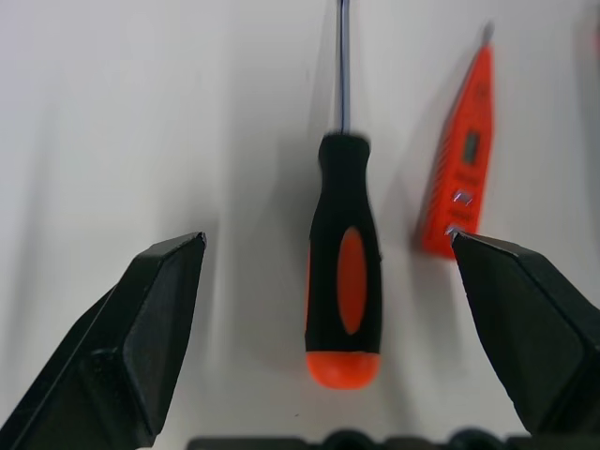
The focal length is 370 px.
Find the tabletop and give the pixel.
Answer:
(142, 112)

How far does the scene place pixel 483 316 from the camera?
87mm

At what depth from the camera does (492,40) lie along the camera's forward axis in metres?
0.158

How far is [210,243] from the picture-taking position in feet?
0.398

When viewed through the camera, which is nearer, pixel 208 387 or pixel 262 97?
pixel 208 387

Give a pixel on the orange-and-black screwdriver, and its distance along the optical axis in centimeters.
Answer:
[343,272], 11.0 centimeters

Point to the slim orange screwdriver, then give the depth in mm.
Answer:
(465, 173), 130 mm

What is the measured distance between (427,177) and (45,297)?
5.25 inches

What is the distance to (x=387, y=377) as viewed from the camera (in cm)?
11.3

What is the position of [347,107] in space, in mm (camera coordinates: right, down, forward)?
(18, -45, 140)

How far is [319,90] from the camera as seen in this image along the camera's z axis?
14.2 cm

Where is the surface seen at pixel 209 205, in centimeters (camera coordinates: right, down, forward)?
(-3.1, -0.7, 12.5)

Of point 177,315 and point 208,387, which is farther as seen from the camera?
point 208,387

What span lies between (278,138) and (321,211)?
34mm

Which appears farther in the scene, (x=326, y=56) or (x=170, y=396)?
(x=326, y=56)

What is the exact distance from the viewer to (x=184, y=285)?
0.280 feet

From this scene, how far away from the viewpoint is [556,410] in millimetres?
64

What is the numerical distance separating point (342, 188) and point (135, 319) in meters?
0.077

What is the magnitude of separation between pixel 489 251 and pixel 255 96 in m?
0.098

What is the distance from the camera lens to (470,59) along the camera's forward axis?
15.3 cm
